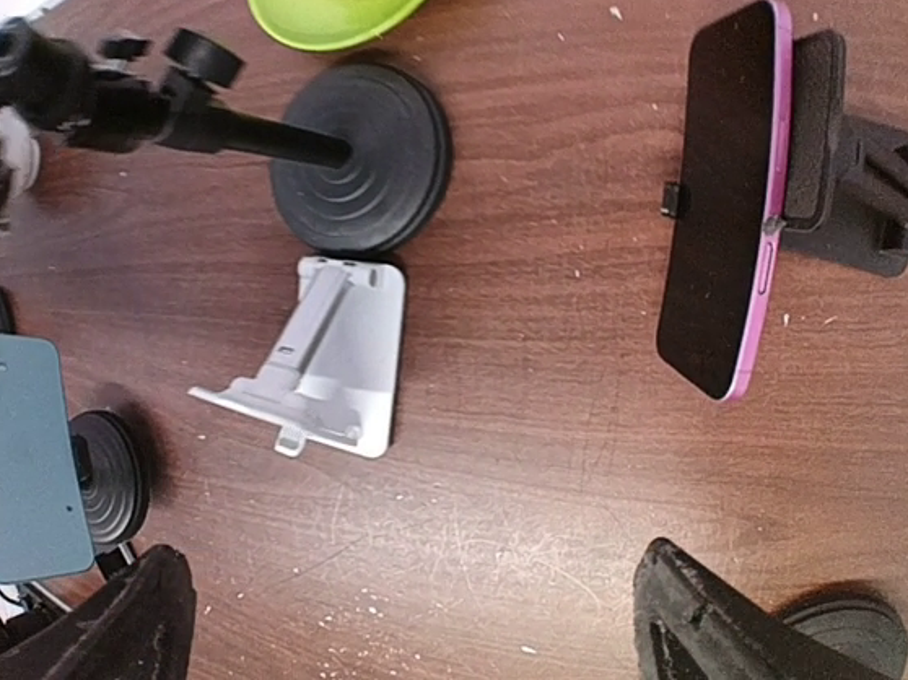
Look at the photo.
- If a printer prints this photo starting from its top edge, which of the dark phone seen at (739, 85) or the blue phone seen at (23, 480) gets printed first?
- The dark phone
- Moving at the same steady speed straight from the camera, which could the gripper reach first, the dark phone seen at (739, 85) or the blue phone seen at (23, 480)?
- The dark phone
- If the blue phone seen at (23, 480) and the dark phone seen at (739, 85) swapped places, would the blue phone seen at (23, 480) end up farther right in the picture?
- Yes
- To make 'the dark phone seen at (739, 85) is ___ the camera than the blue phone seen at (23, 480)' false, which would you put in the blank, farther from or closer to?
- Farther from
- Someone meant to say 'the right one' of the blue phone seen at (23, 480) and the dark phone seen at (739, 85), as the camera sees them, but said 'the left one' by mistake. Which did they intend, the blue phone seen at (23, 480) or the dark phone seen at (739, 85)?
- The dark phone
- Suppose the photo is turned upside down. Does the dark phone seen at (739, 85) end up nearer the top than the blue phone seen at (23, 480)?
- No
